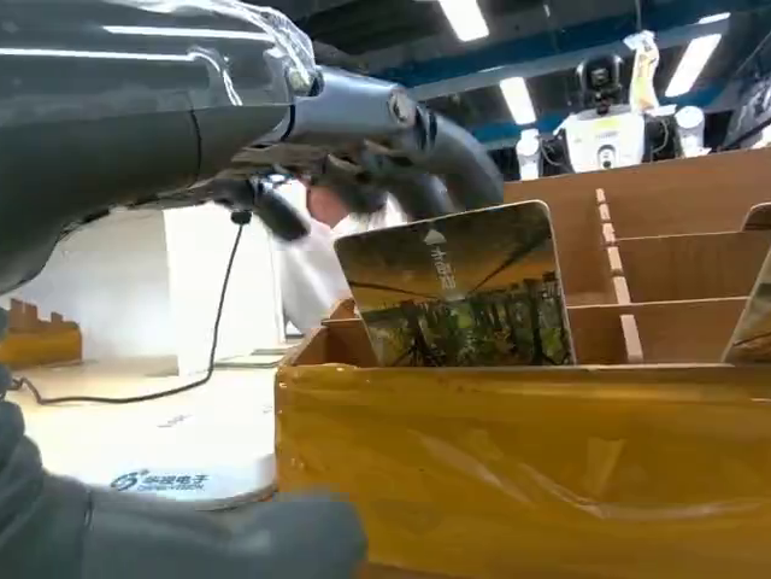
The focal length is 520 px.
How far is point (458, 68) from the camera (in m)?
3.694
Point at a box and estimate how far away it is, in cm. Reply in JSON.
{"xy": [647, 463], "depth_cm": 12.0}
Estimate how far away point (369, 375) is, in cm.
14.7
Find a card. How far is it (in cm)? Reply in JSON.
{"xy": [453, 276], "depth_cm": 12.5}
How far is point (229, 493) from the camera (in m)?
0.185
